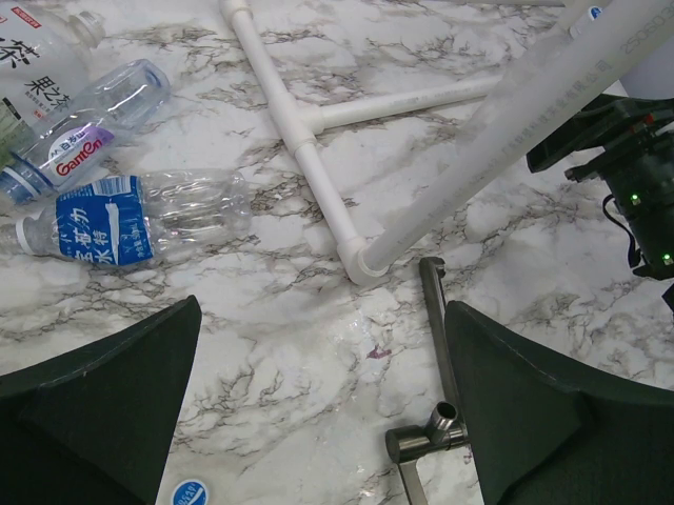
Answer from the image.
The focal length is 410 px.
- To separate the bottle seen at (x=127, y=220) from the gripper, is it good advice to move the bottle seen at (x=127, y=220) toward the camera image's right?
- No
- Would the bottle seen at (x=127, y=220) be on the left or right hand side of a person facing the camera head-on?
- Right
